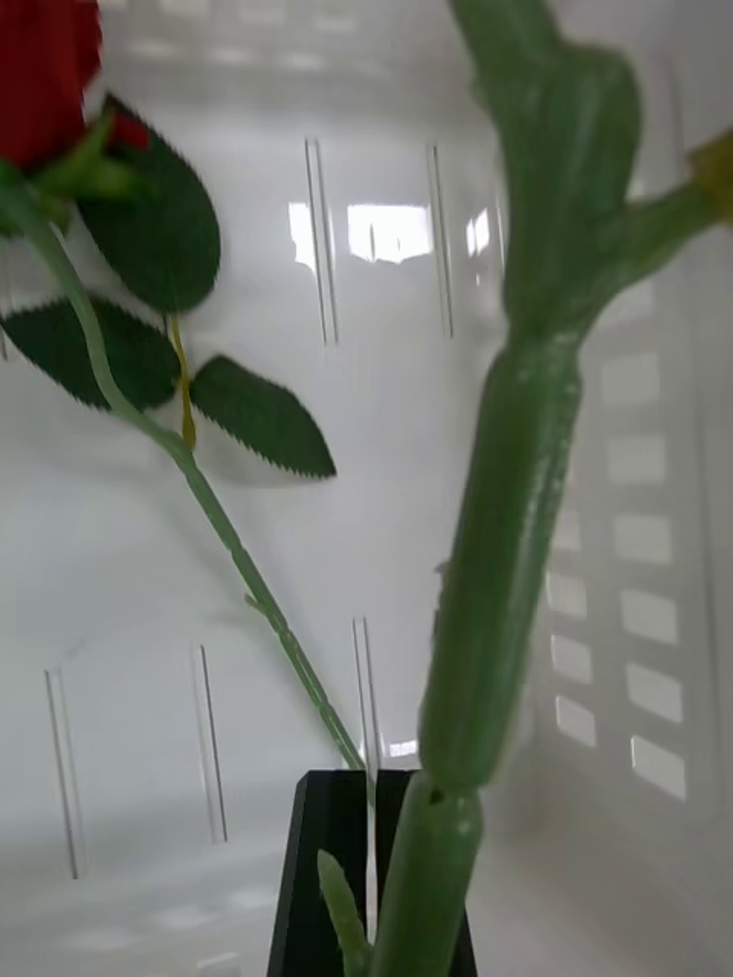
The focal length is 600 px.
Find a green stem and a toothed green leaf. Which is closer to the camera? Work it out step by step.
Green stem: pixel (49, 249), depth ≈ 17.5 cm
Toothed green leaf: pixel (274, 422), depth ≈ 20.6 cm
Depths: 17.5 < 20.6
Answer: green stem
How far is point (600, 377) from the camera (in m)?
0.195
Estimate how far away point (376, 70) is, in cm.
21.9
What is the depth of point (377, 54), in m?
0.217
